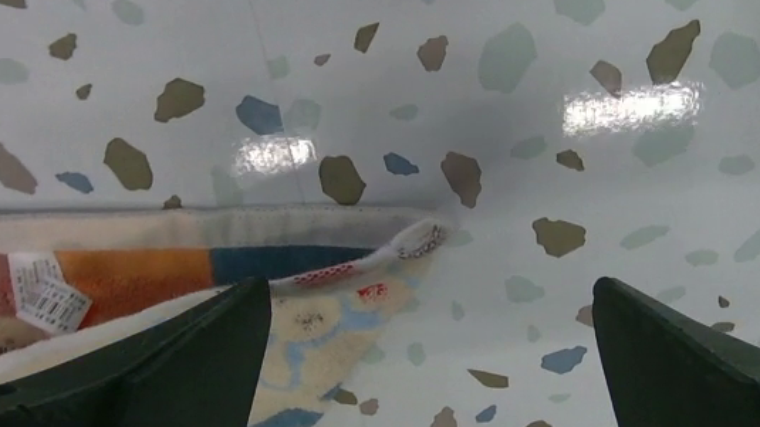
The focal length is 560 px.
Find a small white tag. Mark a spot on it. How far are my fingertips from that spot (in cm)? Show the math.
Where the fingertips would meet: pixel (430, 293), depth ≈ 14.9 cm
Small white tag: pixel (60, 308), depth ≈ 21.0 cm
Ahead = object depth - fingertip depth = 21.0 - 14.9 = 6.1 cm
Right of the fingertips ≈ -14.1 cm
Down from the fingertips ≈ 1.4 cm
Total distance = √(ahead² + right² + down²) = √(6.1² + (-14.1)² + 1.4²) = 15.4 cm
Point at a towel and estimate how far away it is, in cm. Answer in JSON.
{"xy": [344, 267], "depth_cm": 18.6}
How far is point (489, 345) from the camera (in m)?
0.220
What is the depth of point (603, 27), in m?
0.164
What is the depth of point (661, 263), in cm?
20.2
